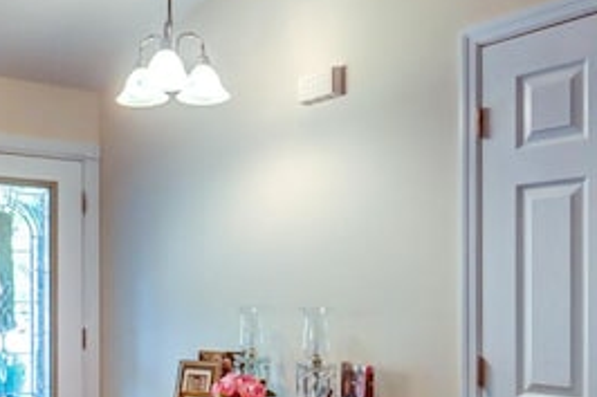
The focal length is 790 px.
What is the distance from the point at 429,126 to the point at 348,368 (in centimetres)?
81

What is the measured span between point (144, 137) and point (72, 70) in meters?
0.50

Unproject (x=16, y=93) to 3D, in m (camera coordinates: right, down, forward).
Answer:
(-1.39, -0.53, 3.80)

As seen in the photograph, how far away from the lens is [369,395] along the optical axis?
2586 mm

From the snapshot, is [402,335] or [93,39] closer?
[402,335]

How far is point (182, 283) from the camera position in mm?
3539

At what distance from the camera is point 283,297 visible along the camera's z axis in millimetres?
3055

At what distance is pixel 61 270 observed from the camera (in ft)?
12.6

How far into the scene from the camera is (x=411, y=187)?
2.66m

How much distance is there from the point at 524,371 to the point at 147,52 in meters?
2.22

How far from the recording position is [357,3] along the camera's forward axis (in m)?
2.90

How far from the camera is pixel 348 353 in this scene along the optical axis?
9.17ft

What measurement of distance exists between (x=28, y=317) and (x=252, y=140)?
1473 mm

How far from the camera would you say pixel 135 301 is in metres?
3.81

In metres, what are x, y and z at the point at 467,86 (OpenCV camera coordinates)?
(0.48, -0.33, 2.56)

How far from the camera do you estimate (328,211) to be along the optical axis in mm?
2914

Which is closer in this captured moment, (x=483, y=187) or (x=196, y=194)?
(x=483, y=187)

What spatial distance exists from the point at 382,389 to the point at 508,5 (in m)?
1.24

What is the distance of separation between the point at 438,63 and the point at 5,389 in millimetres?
2461

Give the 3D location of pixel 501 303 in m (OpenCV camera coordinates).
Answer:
(0.57, 0.31, 2.43)
